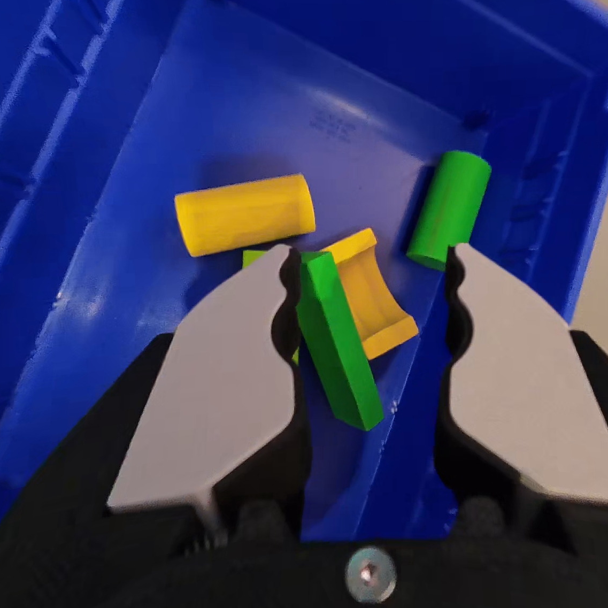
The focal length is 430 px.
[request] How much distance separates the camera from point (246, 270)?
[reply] In camera coordinates, point (246, 270) has a depth of 11.7 cm.
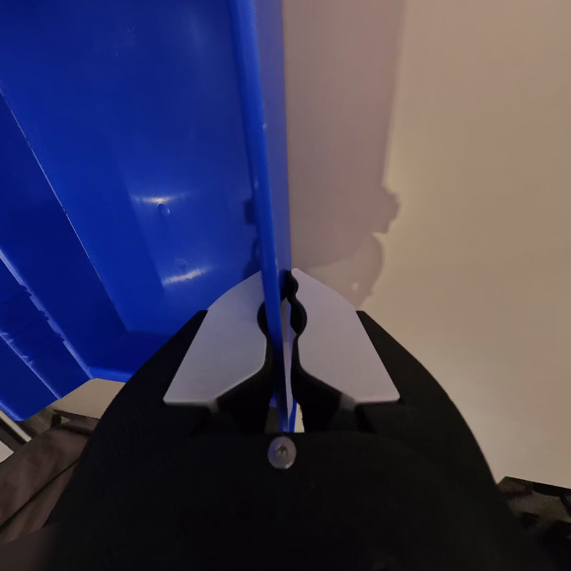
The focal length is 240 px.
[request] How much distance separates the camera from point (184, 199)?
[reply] In camera coordinates, point (184, 199) has a depth of 16.3 cm.
